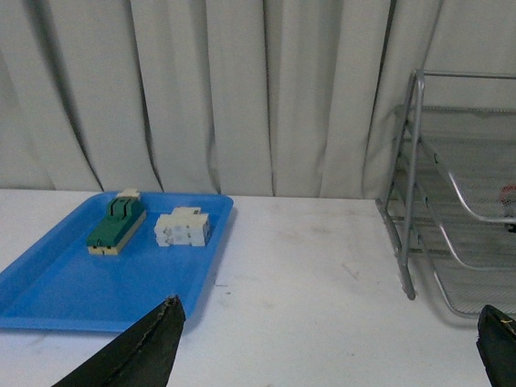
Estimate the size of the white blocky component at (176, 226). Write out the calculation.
True span ≈ 8.2 cm
Edges: (155, 226), (208, 226)
Apparent span = 208 − 155 = 53 px
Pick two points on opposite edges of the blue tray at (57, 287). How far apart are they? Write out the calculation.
True span ≈ 26.9 cm
Edges: (18, 259), (210, 264)
Apparent span = √((210 − 18)² + (264 − 259)²) = 192 px
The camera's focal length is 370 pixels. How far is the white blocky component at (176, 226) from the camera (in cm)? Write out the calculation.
Depth = focal length × true span / apparent span = 370 × 8.2 / 53 = 57.2 cm
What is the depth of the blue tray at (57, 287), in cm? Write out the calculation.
Depth = focal length × true span / apparent span = 370 × 26.9 / 192 = 51.8 cm
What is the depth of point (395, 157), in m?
0.644
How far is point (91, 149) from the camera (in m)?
0.678
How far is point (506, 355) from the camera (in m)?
0.086
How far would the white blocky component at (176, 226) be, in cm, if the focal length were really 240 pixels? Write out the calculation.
Depth = focal length × true span / apparent span = 240 × 8.2 / 53 = 37.1 cm
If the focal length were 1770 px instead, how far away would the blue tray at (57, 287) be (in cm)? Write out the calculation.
Depth = focal length × true span / apparent span = 1770 × 26.9 / 192 = 248.0 cm
